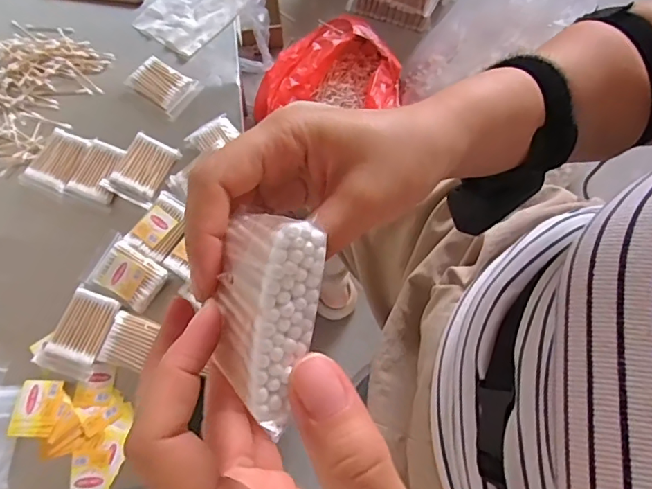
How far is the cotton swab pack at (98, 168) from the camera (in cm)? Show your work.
Edge pixels: (108, 143), (86, 199)
Actual size ≈ 7.7 cm
Apparent size = √((108 − 86)² + (199 − 143)²) = 60 px
Focal length ≈ 500 px
Depth = focal length × actual size / apparent size = 500 × 7.7 / 60 = 64.2 cm
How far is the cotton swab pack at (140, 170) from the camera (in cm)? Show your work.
Edge pixels: (159, 141), (122, 198)
Actual size ≈ 8.7 cm
Apparent size = √((159 − 122)² + (198 − 141)²) = 68 px
Depth = focal length × actual size / apparent size = 500 × 8.7 / 68 = 64.0 cm
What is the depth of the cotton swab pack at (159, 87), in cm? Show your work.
Edge pixels: (140, 64), (188, 104)
Actual size ≈ 8.8 cm
Apparent size = √((188 − 140)² + (104 − 64)²) = 62 px
Depth = focal length × actual size / apparent size = 500 × 8.8 / 62 = 71.0 cm
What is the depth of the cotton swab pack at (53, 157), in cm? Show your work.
Edge pixels: (70, 133), (42, 185)
Actual size ≈ 7.7 cm
Apparent size = √((70 − 42)² + (185 − 133)²) = 59 px
Depth = focal length × actual size / apparent size = 500 × 7.7 / 59 = 65.3 cm
